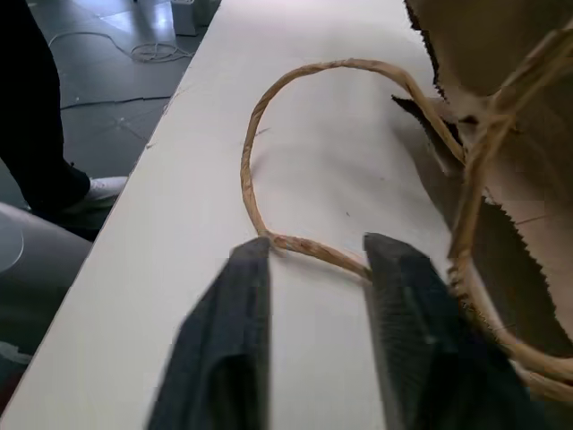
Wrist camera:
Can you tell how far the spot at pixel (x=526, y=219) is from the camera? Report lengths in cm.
It's 9.7 cm away.
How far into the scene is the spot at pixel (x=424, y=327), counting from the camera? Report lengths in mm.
Maybe 62 mm.
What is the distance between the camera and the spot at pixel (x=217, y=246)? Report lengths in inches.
I'd say 4.8 in.
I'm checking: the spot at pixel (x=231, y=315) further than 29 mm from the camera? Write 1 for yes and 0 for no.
1
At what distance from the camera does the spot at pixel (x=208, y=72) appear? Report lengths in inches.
The camera is 8.2 in from the spot at pixel (x=208, y=72).
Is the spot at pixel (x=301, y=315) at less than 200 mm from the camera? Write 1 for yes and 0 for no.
1
